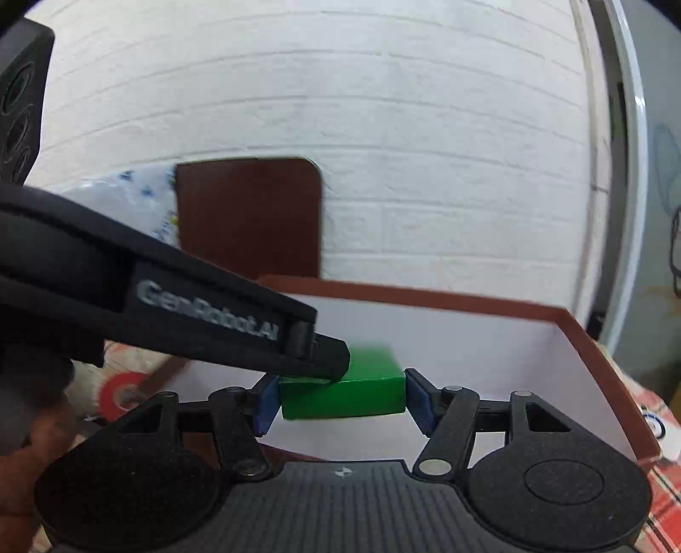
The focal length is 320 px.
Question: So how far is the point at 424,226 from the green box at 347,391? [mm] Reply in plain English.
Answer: The distance is about 385 mm.

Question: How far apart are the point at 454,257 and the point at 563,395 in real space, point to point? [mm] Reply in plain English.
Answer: My estimate is 288 mm.

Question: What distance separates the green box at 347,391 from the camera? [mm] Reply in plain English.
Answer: That's 117 mm.

